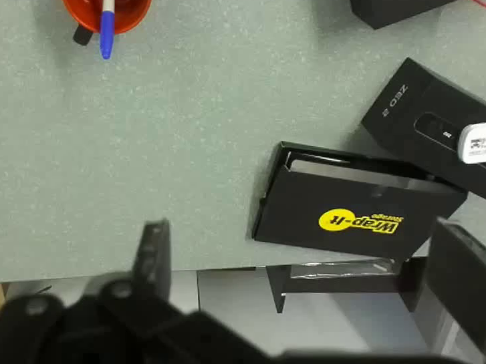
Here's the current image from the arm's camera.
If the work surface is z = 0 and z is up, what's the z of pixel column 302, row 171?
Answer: 5.9 centimetres
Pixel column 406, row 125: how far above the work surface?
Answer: 7.3 centimetres
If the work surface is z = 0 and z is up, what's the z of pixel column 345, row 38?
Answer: 0.0 centimetres
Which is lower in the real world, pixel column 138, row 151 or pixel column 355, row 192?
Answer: pixel column 138, row 151
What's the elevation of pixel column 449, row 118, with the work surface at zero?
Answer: 7.8 centimetres
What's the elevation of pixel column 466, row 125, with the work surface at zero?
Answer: 7.9 centimetres
